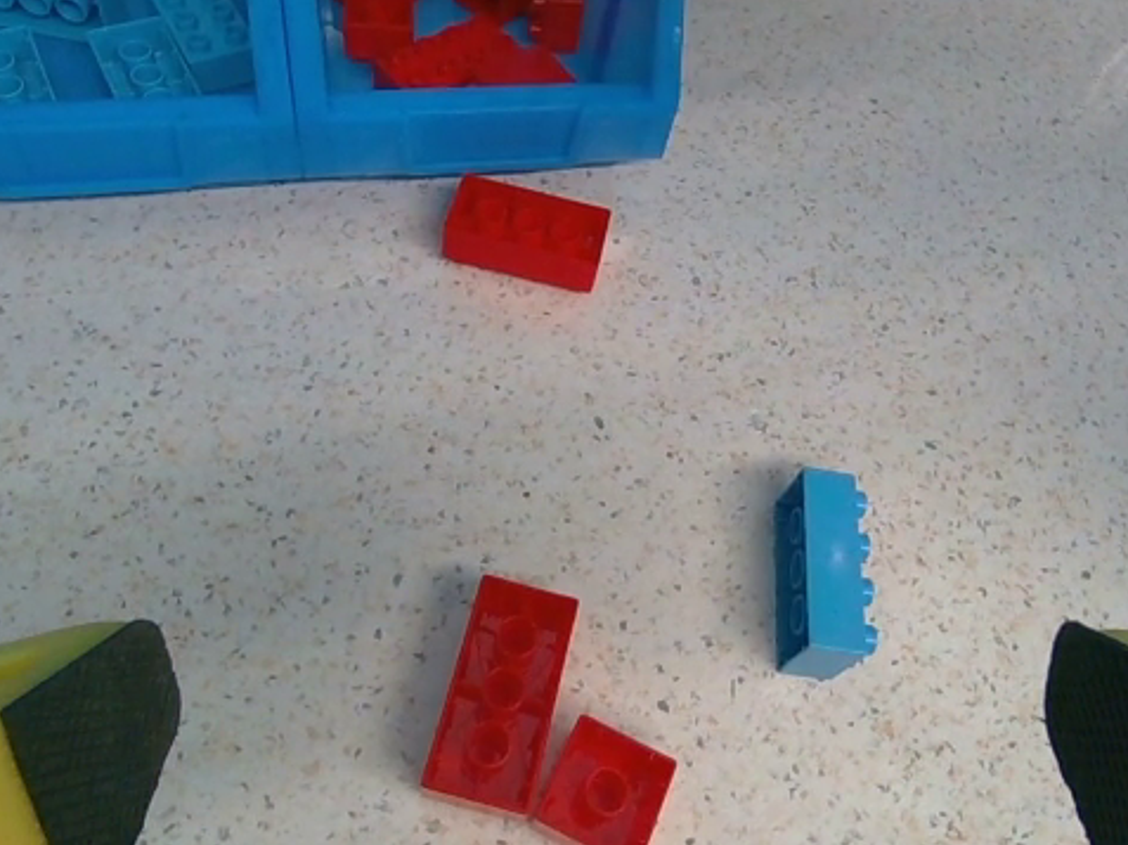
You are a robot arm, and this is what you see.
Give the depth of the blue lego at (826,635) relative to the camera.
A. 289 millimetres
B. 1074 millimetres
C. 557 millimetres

A

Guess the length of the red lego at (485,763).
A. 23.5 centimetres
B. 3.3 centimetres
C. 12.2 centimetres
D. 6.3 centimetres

D

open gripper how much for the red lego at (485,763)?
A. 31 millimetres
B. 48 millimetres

A

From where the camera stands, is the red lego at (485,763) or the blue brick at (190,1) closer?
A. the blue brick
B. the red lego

B

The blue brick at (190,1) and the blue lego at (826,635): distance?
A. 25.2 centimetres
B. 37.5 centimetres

B

